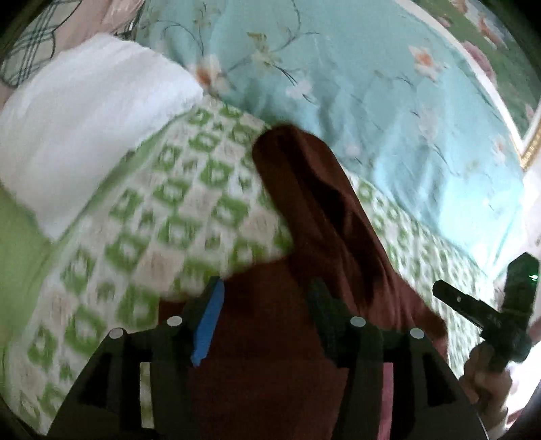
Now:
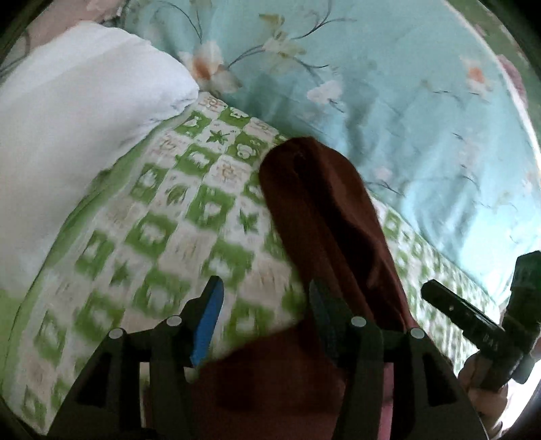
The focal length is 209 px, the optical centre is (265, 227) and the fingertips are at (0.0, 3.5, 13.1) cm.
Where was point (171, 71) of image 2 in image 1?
[180, 77]
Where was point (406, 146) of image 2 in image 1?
[370, 126]
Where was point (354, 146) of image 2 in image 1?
[327, 129]
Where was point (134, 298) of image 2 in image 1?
[158, 235]
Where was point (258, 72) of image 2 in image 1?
[248, 78]
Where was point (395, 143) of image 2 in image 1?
[359, 124]
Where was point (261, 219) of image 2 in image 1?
[254, 182]
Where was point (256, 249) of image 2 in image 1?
[251, 202]
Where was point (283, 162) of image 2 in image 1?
[270, 142]
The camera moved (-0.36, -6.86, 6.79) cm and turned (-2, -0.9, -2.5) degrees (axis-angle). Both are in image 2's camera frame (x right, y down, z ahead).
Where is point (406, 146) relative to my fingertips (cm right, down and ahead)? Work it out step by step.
Same point in image 1: (370, 126)
Lens distortion: too large to triangulate
Estimated depth ≈ 22.5 cm
Right of the camera ≈ 19.5 cm
Down from the camera ≈ -11.1 cm
Offset = (right, down, depth) - fingertips = (19.5, -11.1, 22.5) - (0.0, 3.5, 13.1) = (19.5, -14.6, 9.4) cm
If I closed now, would that point be between the fingertips? no
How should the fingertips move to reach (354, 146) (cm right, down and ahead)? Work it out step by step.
Same point in image 1: (327, 129)
Lens distortion: too large to triangulate
Estimated depth ≈ 25.4 cm
Right of the camera ≈ 12.3 cm
Down from the camera ≈ -11.2 cm
Offset = (right, down, depth) - fingertips = (12.3, -11.2, 25.4) - (0.0, 3.5, 13.1) = (12.3, -14.7, 12.3) cm
If I closed now, would that point be between the fingertips? no
